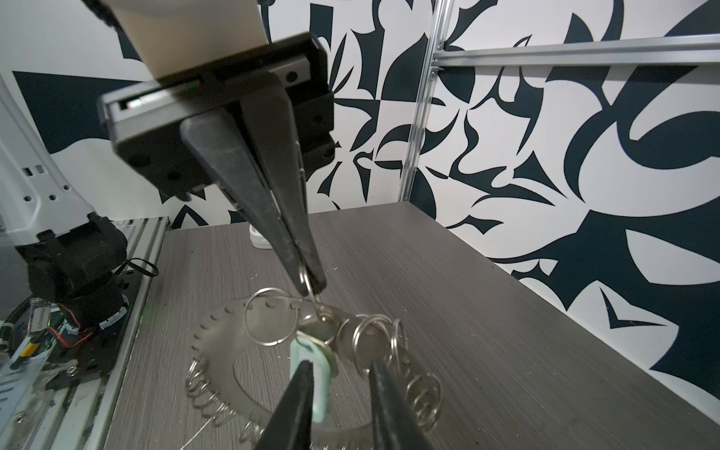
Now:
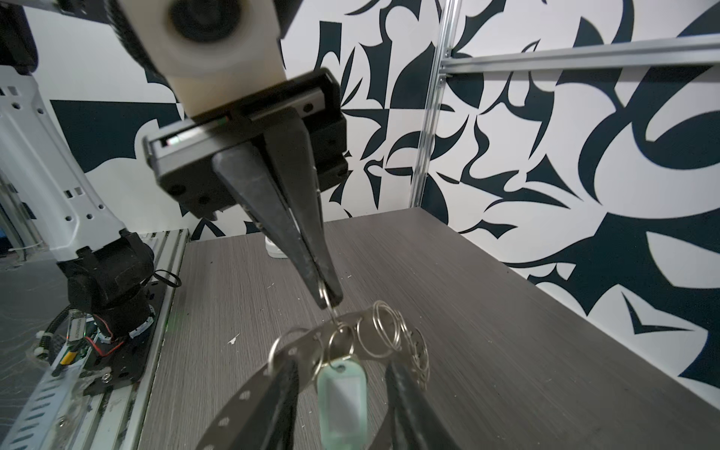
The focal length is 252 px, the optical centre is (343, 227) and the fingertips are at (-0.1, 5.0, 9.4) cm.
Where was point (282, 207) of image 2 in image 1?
[259, 183]
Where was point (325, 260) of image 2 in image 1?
[307, 243]
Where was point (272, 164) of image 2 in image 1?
[249, 135]
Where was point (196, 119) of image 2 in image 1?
[162, 80]
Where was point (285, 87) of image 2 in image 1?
[266, 51]
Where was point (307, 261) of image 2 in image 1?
[287, 244]
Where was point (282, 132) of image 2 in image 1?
[261, 100]
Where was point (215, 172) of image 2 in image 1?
[183, 140]
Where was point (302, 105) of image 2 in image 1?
[285, 74]
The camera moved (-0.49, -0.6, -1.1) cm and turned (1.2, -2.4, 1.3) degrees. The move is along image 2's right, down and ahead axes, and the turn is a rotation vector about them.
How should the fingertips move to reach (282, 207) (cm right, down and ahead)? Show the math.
In image 1: (259, 183)
Lens distortion: small
With the camera's turn undone = (259, 183) rotated by (-1.2, 2.4, -1.3) degrees = (270, 191)
Disparity in y = 191 - 207 = -16 px
Pixels from centre = 191 - 227 = -36 px
Depth = (focal length * move down - pixels from centre * move ahead) / disparity = (252 * (-0.6) - (-36) * (-1.1)) / (-16) = (-151.2 - 39.6) / (-16) = -190.8 / (-16) = 11.9 cm
Right of the camera = (x - centre x) * depth / focal length = (282 - 343) * 11.9 / 252 = -2.9 cm
Down from the camera = (y - centre y) * depth / focal length = (207 - 227) * 11.9 / 252 = -0.9 cm
Offset = (right, down, depth) - fingertips = (-2.9, -0.9, 11.9) - (-0.1, 5.0, 9.4) = (-2.8, -5.9, 2.5) cm
Would closing now pinch that exact spot? no
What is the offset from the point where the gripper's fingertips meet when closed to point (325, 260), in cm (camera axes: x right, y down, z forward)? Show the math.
In image 1: (307, 243)
Lens distortion: small
With the camera's turn undone = (307, 243) rotated by (-1.2, 2.4, -1.3) degrees = (318, 249)
Disparity in y = 249 - 260 = -11 px
Pixels from centre = 249 - 227 = 22 px
Depth = (focal length * move down - pixels from centre * move ahead) / disparity = (252 * (-0.6) - 22 * (-1.1)) / (-11) = (-151.2 - (-24.2)) / (-11) = -127 / (-11) = 11.5 cm
Right of the camera = (x - centre x) * depth / focal length = (325 - 343) * 11.5 / 252 = -0.8 cm
Down from the camera = (y - centre y) * depth / focal length = (260 - 227) * 11.5 / 252 = 1.5 cm
Offset = (right, down, depth) - fingertips = (-0.8, 1.5, 11.5) - (-0.1, 5.0, 9.4) = (-0.7, -3.5, 2.1) cm
Would closing now pinch that exact spot? no
